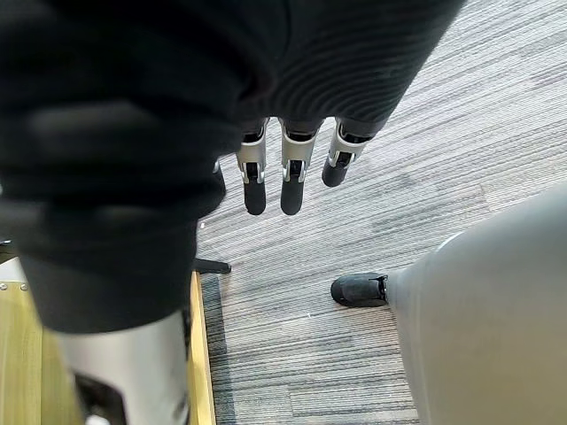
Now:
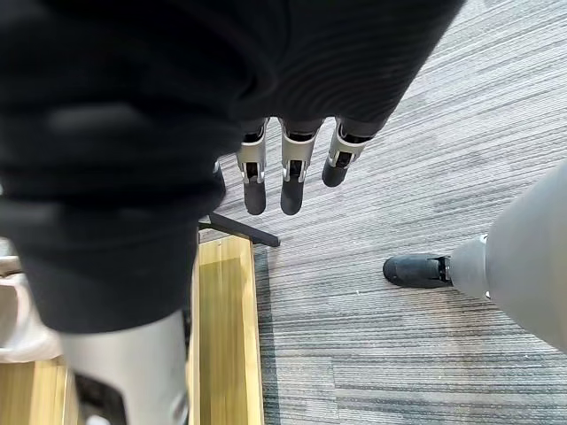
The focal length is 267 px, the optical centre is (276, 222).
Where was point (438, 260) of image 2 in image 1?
[378, 280]
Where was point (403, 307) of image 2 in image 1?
[352, 327]
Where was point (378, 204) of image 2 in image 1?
[322, 226]
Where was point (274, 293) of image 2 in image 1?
[227, 322]
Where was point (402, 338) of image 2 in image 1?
[353, 359]
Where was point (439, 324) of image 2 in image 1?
[386, 342]
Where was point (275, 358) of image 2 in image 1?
[232, 391]
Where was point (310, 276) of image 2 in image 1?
[263, 302]
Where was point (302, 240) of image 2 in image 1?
[253, 265]
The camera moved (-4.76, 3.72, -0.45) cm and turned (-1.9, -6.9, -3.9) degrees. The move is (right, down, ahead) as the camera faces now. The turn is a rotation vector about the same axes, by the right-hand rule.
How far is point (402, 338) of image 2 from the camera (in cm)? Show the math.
Same point in image 1: (353, 359)
Lens distortion: small
Corrected for the turn = (353, 359) rotated by (1.9, 6.9, 3.9) degrees = (378, 359)
Disparity in x = 378 − 402 = -24 px
Pixels from centre = 378 − 276 = 102 px
Depth = (focal length × move right − pixels from centre × move ahead) ÷ disparity = (267 × (-4.76) − 102 × (-0.45)) ÷ (-24) = (-1270.92 − (-45.9)) ÷ (-24) = -1225.02 ÷ (-24) = 51.0 cm
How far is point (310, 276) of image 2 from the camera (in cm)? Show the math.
Same point in image 1: (263, 302)
Lens distortion: small
Corrected for the turn = (263, 302) rotated by (1.9, 6.9, 3.9) degrees = (290, 292)
Disparity in x = 290 − 310 = -20 px
Pixels from centre = 290 − 276 = 14 px
Depth = (focal length × move right − pixels from centre × move ahead) ÷ disparity = (267 × (-4.76) − 14 × (-0.45)) ÷ (-20) = (-1270.92 − (-6.3)) ÷ (-20) = -1264.62 ÷ (-20) = 63.2 cm
